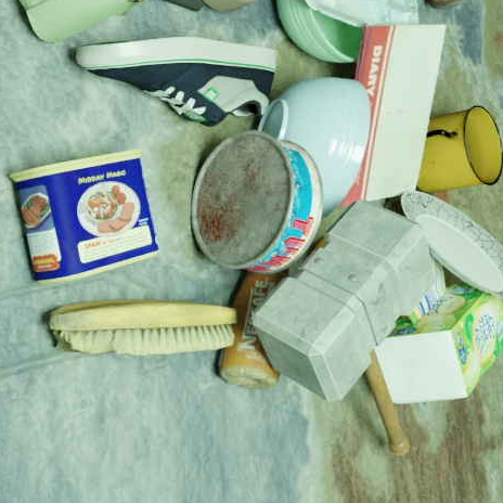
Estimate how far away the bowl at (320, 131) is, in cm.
100.8
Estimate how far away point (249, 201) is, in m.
0.910
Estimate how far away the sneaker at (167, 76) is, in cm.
93.0
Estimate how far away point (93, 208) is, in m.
0.798
